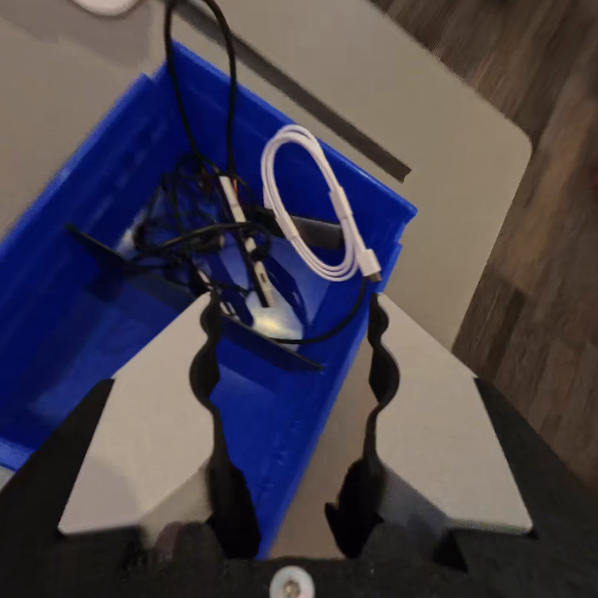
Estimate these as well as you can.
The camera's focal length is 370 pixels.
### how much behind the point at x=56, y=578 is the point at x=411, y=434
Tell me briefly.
2.4 cm farther.

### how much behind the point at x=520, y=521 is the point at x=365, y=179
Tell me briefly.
23.7 cm farther.

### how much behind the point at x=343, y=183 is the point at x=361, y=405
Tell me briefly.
4.7 cm farther.

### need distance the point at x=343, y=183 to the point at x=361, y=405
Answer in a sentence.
They're about 20.2 cm apart.

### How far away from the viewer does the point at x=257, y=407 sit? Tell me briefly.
Estimated at 32.5 cm.

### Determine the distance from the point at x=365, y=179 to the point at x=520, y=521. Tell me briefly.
Just about 26.9 cm.

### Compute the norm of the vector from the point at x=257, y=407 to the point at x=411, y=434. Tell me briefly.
About 26.7 cm, straight-line.

